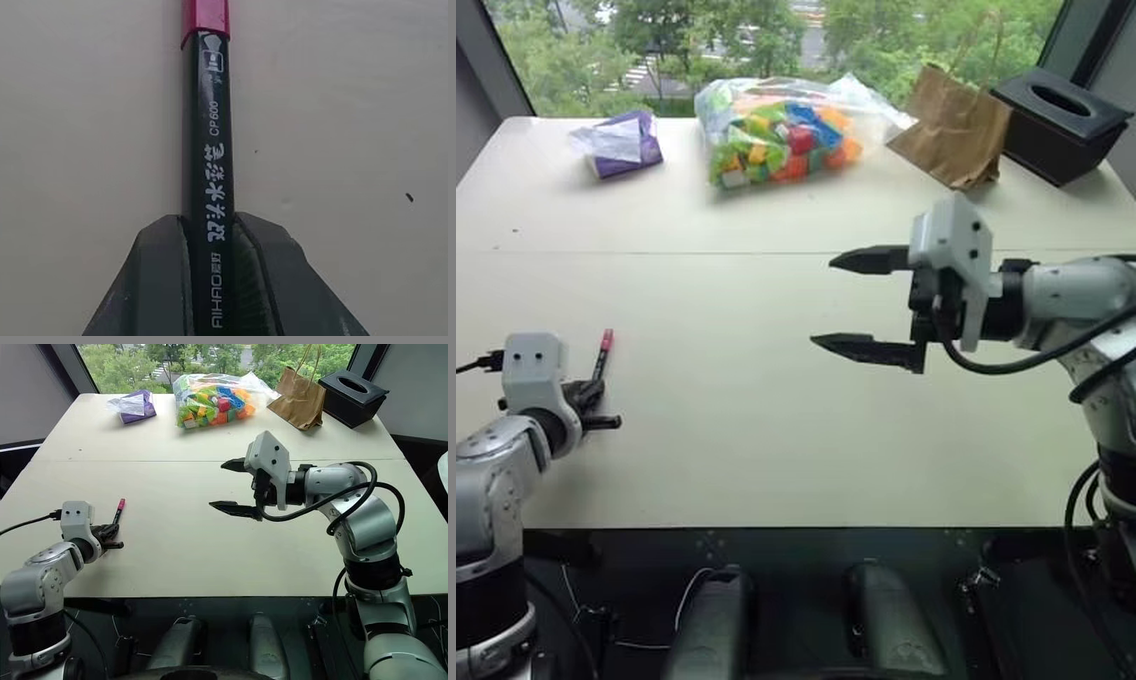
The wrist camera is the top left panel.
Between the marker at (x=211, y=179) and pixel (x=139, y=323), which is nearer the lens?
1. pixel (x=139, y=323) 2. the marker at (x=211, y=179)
1. pixel (x=139, y=323)
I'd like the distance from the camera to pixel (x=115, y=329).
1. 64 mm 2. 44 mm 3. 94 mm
1. 64 mm
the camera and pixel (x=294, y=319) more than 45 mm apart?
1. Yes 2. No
1. Yes
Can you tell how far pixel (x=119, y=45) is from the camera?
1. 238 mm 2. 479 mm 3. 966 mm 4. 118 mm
4. 118 mm
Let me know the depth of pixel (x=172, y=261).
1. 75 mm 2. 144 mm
1. 75 mm
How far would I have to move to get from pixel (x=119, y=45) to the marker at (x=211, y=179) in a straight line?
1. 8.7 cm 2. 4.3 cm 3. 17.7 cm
2. 4.3 cm
